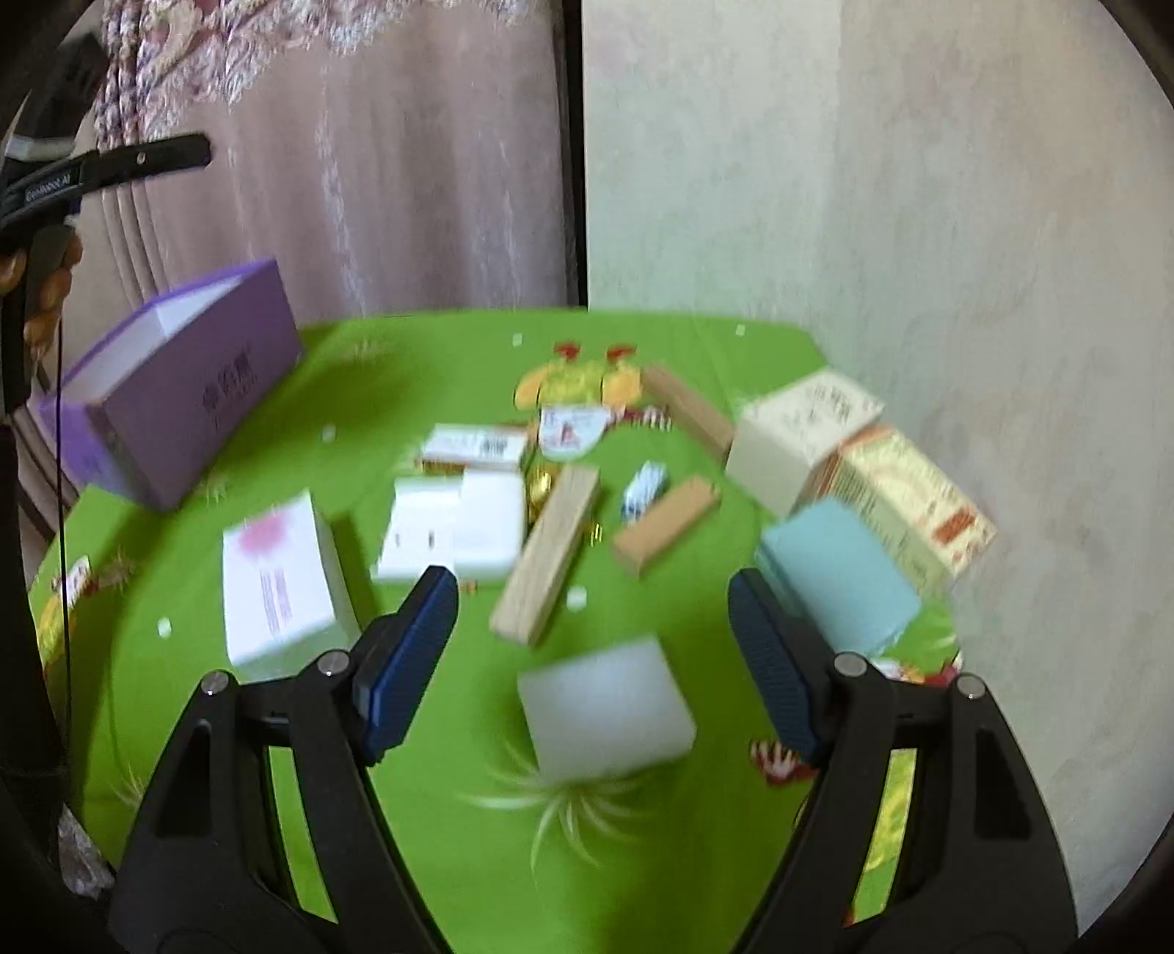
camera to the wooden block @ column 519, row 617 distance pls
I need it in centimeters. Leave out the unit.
20.0
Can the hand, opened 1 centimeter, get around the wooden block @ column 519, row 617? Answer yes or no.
No
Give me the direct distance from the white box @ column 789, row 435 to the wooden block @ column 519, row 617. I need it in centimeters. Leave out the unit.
16.5
